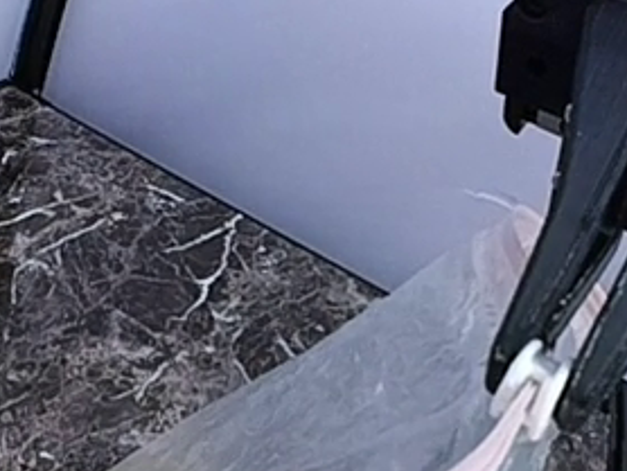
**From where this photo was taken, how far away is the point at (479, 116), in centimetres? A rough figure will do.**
About 70 cm.

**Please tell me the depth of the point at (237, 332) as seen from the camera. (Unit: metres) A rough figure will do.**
About 0.60 m.

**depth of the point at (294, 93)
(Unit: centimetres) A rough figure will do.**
About 75 cm.

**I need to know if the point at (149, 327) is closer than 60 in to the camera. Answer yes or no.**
Yes.

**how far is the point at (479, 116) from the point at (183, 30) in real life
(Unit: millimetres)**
About 312 mm.

